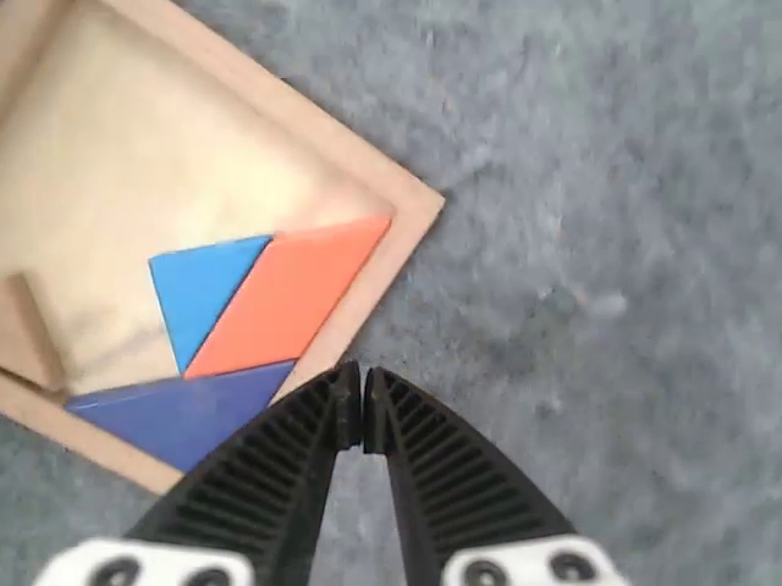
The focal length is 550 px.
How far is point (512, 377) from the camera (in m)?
0.18
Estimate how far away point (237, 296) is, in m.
0.16
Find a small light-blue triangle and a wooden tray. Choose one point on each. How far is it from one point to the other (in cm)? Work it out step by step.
Small light-blue triangle: pixel (197, 280), depth ≈ 15.6 cm
Wooden tray: pixel (150, 141), depth ≈ 15.5 cm
Difference in the image plane ≈ 4.1 cm
Depth difference = 15.6 - 15.5 = 0.1 cm
Total distance = √(difference in the image plane² + depth difference²) = √(4.1² + 0.1²) = 4.1 cm
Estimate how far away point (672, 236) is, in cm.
18.0
